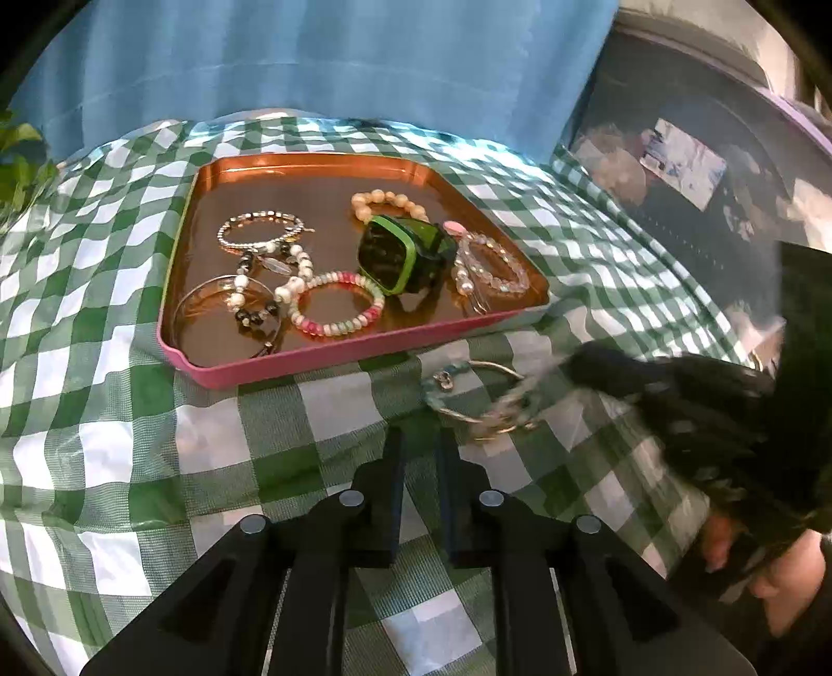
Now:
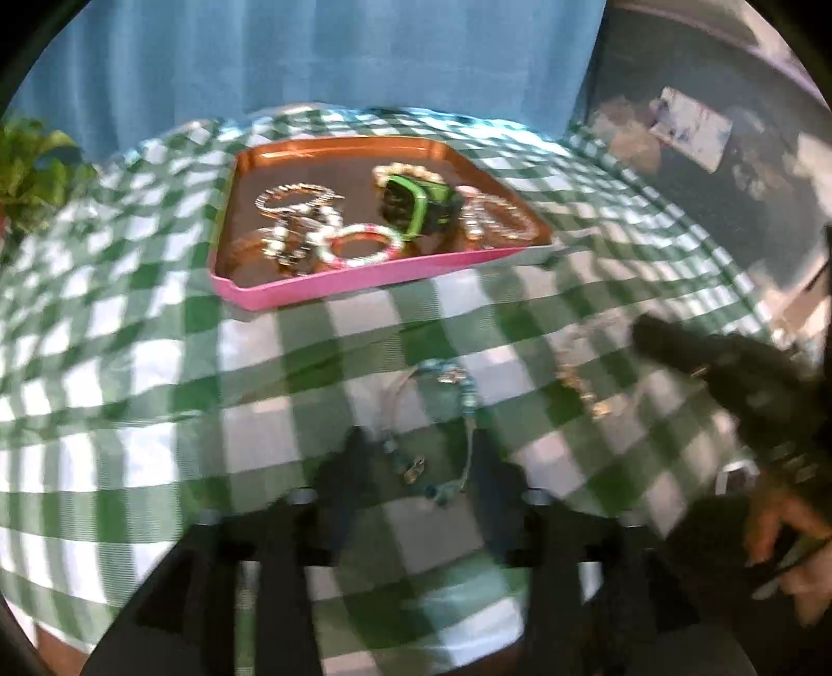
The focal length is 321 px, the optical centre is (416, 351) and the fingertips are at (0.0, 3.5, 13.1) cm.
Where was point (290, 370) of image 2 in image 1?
[258, 482]
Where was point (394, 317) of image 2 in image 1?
[378, 412]
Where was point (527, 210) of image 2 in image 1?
[518, 255]
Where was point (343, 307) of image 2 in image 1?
[318, 399]
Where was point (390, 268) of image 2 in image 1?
[373, 342]
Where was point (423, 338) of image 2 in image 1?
[411, 435]
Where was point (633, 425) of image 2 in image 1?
[625, 501]
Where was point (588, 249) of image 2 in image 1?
[582, 304]
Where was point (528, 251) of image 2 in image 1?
[523, 314]
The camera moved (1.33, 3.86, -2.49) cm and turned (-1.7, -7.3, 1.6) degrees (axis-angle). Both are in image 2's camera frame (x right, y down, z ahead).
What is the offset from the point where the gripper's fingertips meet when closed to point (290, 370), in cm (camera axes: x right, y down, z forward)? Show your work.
In image 1: (258, 482)
Lens distortion: too large to triangulate
Estimated depth ≈ 14.0 cm
Right of the camera ≈ -5.8 cm
Down from the camera ≈ 0.9 cm
Offset = (right, down, depth) - fingertips = (-5.8, 0.9, 14.0) - (0.0, 3.5, 13.1) = (-5.8, -2.6, 0.9) cm
Would the fingertips close on that exact spot? no
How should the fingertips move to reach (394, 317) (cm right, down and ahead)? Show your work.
In image 1: (378, 412)
Lens distortion: small
Corrected for the turn = (378, 412) rotated by (1.7, 7.3, -1.6) degrees = (421, 402)
Parallax in y = 402 - 317 = 85 px
Pixels from centre = 402 - 351 = 51 px
Depth = (focal length · move down - pixels from centre · move ahead) / parallax = (321 · 3.86 - 51 · (-2.49)) / 85 = (1239.06 - (-126.99)) / 85 = 1366.05 / 85 = 16.1 cm
Right of the camera = (x - centre x) · depth / focal length = (394 - 416) · 16.1 / 321 = -1.1 cm
Down from the camera = (y - centre y) · depth / focal length = (317 - 351) · 16.1 / 321 = -1.7 cm
Offset = (right, down, depth) - fingertips = (-1.1, -1.7, 16.1) - (0.0, 3.5, 13.1) = (-1.1, -5.2, 3.0) cm
Would the fingertips close on that exact spot? no
